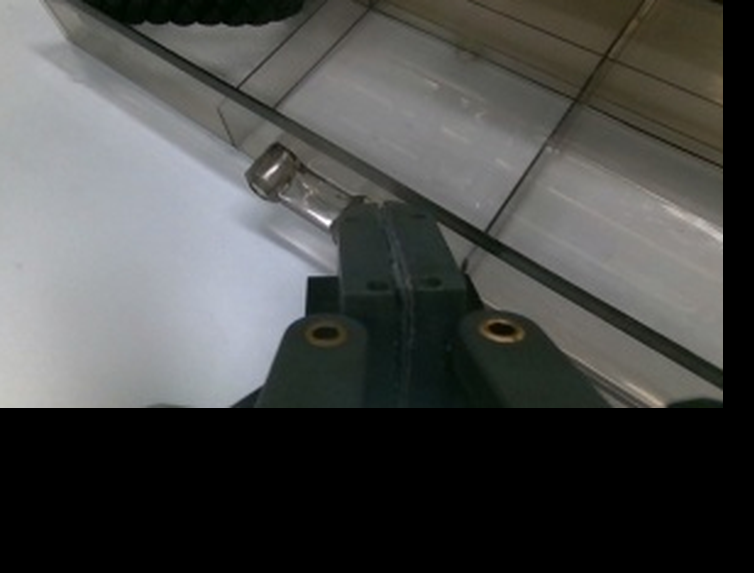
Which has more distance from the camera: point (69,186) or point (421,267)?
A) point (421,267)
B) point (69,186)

B

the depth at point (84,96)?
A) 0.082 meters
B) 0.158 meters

B

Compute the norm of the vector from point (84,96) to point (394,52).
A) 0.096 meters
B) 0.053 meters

A

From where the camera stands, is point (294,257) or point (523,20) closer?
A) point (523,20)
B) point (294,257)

B

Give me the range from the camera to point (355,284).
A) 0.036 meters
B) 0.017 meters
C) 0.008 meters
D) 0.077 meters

D

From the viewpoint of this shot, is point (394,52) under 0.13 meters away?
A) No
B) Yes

A

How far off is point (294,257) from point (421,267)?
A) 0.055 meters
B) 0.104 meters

A

